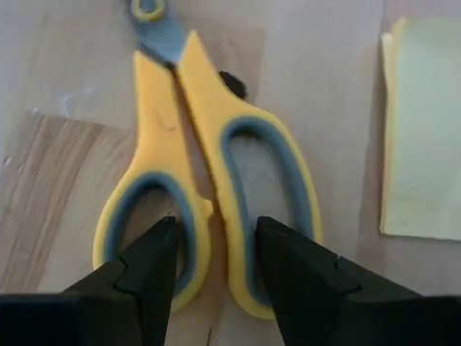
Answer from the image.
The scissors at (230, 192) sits 2.0 cm from the gripper's fingertips.
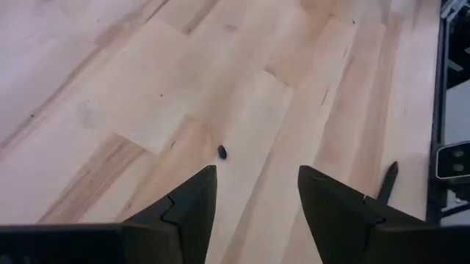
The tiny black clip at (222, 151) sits 11.4 cm from the gripper's fingertips.
